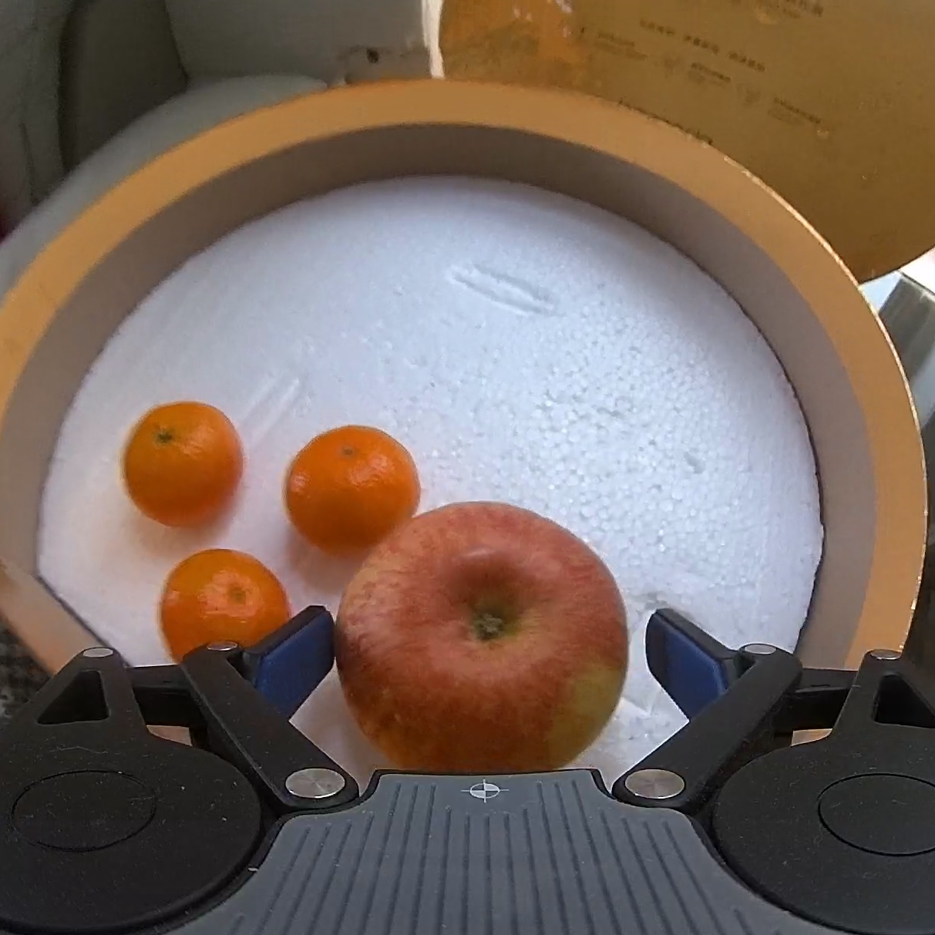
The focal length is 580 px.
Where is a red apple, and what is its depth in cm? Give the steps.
Location: (480, 627)
Edge pixels: (336, 638), (627, 638)
Span in the image = 627 - 336 = 291 px
Actual span ~ 6.5 cm
Depth = focal length * actual span / span in the image = 580 * 6.5 / 291 = 13.0 cm
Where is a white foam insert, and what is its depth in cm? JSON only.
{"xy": [553, 363], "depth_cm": 23.8}
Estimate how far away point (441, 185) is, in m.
0.286
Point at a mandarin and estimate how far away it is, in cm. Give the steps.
Location: (352, 485)
Edge pixels: (295, 528), (404, 447)
Span in the image = sqrt((404 - 295)**2 + (528 - 447)**2) = 136 px
Actual span ~ 4.5 cm
Depth = focal length * actual span / span in the image = 580 * 4.5 / 136 = 19.2 cm
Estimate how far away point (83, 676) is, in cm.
7.4
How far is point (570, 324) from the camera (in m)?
0.248
